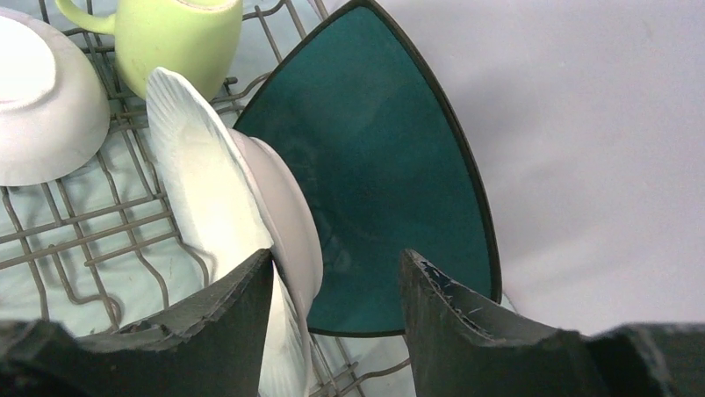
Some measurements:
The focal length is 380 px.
Question: Suppose I mirror this picture across its vertical axis. Would the white bowl seen at (x=33, y=98) then appear on the right or left? Format: JSON
Answer: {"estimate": "right"}

Question: To push the white bowl seen at (x=33, y=98) off the farther of the photo's left and right edges, which side of it do I poke, left or right? Format: JSON
Answer: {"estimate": "left"}

Question: To centre the dish rack seen at (x=68, y=215) in a zoomed-in view, which direction should the view window pan, right or left? Format: JSON
Answer: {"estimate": "left"}

